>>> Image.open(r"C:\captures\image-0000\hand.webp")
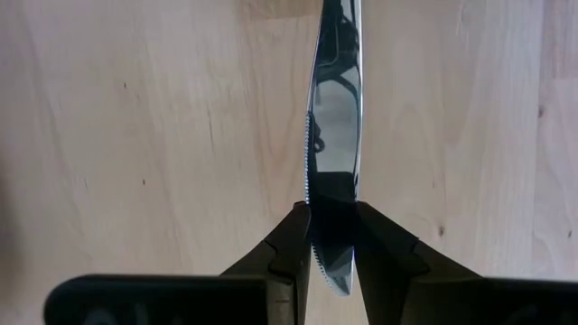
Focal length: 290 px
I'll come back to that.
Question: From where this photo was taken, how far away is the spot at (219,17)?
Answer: Estimated at 5.2 inches.

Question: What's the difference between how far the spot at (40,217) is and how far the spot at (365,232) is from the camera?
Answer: Roughly 2.7 inches farther from the camera.

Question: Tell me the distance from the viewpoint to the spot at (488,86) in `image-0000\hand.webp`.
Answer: It's about 5.5 inches away.

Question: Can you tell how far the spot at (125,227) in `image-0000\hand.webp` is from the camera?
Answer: Close to 5.8 inches.

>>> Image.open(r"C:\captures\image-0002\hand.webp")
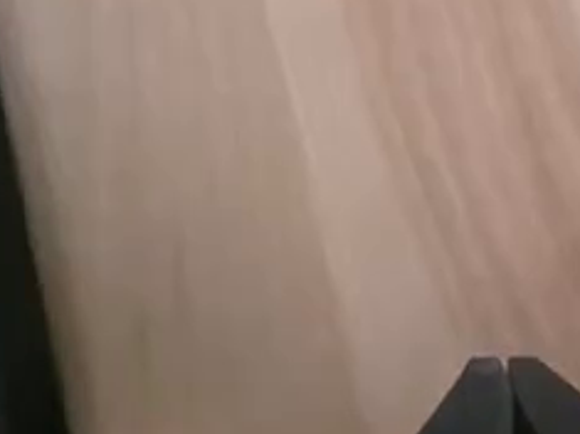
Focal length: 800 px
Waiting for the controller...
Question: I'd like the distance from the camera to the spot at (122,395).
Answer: About 5.3 inches.

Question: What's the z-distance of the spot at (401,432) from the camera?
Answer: The camera is 4.7 inches from the spot at (401,432).

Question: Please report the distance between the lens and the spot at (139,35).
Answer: Roughly 5.6 inches from the viewpoint.

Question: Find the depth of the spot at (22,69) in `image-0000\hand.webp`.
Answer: Its depth is about 5.3 inches.

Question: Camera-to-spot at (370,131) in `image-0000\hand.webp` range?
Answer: Somewhere near 5.6 inches.

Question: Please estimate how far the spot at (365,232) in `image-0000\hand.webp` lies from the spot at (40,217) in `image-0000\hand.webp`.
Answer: I get 6.4 inches.

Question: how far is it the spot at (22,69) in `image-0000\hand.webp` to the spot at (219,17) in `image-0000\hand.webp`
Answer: Around 3.7 inches, point to point.

